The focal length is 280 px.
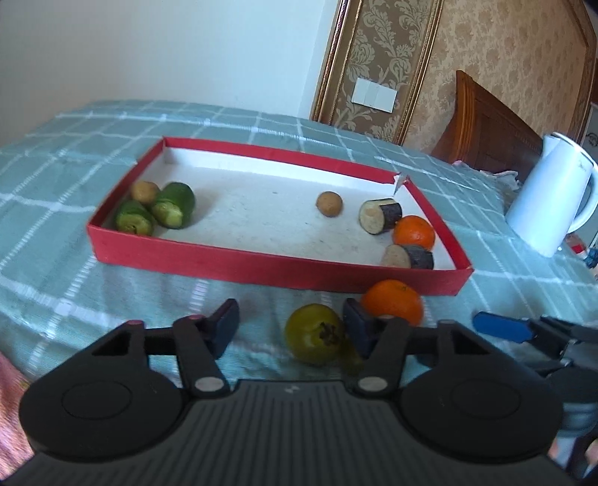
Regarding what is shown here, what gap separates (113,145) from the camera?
32.8 centimetres

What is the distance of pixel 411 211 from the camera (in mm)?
324

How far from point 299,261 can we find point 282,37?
82.2 cm

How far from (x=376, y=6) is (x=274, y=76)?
1.377ft

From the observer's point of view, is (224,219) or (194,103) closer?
(224,219)

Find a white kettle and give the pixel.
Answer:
[546, 194]

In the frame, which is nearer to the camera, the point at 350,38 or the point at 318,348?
the point at 318,348

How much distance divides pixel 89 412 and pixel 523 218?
61.9cm

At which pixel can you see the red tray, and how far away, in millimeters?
(261, 265), 176 millimeters

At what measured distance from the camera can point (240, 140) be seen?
1.408 feet

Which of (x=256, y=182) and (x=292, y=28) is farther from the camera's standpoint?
(x=292, y=28)

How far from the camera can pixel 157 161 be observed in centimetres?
27.7

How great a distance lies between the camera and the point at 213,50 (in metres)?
0.673

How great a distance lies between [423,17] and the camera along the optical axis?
667 millimetres

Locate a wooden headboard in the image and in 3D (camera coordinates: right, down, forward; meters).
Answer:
[486, 123], at (0.899, -0.520, 0.974)

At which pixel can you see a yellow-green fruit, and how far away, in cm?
[314, 332], 13.3 cm

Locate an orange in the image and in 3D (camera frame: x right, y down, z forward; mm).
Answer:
(392, 301), at (62, 40, 161)

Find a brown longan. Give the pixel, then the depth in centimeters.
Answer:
(328, 203), 27.4 centimeters

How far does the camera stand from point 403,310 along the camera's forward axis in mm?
158

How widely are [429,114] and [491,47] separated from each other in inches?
22.04

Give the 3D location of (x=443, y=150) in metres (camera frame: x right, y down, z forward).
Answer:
(0.657, -0.370, 1.030)

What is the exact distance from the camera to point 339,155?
466 mm

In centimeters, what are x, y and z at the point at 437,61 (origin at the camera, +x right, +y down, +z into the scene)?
(58.6, -70.3, 83.7)
